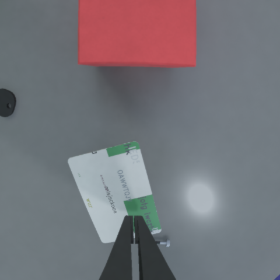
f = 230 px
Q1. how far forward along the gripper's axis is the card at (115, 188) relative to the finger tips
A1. The card at (115, 188) is 0.7 centimeters ahead.

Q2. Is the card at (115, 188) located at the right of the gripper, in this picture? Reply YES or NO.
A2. NO

